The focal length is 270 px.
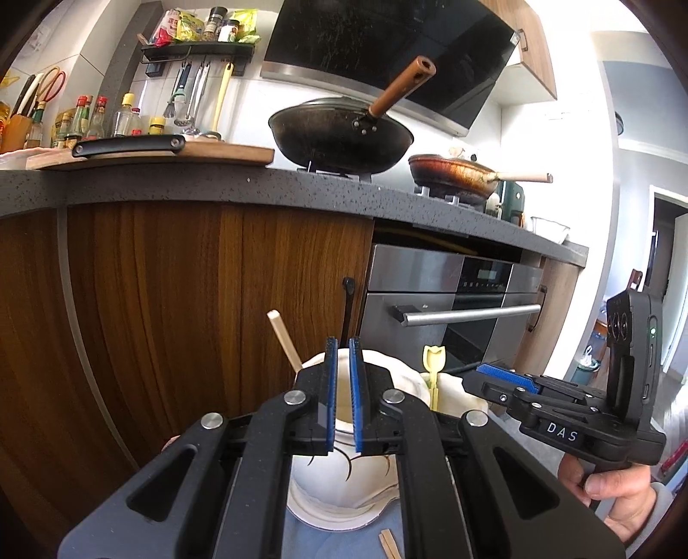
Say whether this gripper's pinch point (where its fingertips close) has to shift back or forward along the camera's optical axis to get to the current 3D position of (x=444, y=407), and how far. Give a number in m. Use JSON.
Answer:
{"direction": "forward", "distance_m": 0.080}

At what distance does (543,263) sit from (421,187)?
1.527ft

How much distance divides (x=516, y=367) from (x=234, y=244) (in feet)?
3.007

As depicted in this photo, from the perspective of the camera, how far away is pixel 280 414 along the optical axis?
7.1 centimetres

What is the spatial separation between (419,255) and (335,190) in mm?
189

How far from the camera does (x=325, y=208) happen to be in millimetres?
316

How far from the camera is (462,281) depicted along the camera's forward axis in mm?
484

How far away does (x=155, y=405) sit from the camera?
33.1cm

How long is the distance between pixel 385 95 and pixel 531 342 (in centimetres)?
85.4

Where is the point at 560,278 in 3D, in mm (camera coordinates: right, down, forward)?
(786, -13, 704)

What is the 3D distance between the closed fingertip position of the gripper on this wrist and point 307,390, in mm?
47

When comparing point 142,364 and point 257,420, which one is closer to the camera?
point 257,420

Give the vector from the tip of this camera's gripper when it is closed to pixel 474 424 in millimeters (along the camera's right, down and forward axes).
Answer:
(40, 7, -68)

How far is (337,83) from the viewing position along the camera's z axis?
0.721m

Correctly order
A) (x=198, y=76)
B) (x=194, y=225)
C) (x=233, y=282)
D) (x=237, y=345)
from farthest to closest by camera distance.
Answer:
(x=198, y=76) → (x=237, y=345) → (x=233, y=282) → (x=194, y=225)

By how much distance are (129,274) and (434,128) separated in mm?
1181

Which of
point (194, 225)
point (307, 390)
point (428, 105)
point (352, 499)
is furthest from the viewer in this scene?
point (428, 105)

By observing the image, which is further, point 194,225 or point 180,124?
point 180,124

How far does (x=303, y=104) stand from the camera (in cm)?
44.2

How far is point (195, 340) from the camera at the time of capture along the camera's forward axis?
13.06 inches

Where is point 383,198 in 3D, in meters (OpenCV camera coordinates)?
(0.058, -0.112, 0.339)

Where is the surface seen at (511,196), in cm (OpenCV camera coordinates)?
(76.5, -38.5, 96.7)

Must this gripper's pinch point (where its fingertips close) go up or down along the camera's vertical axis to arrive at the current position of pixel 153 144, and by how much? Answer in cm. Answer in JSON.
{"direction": "up", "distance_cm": 15.7}

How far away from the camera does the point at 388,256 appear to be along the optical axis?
40.3 cm

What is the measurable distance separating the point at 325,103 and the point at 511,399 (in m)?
0.546

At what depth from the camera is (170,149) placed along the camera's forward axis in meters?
0.182

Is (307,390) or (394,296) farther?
(394,296)
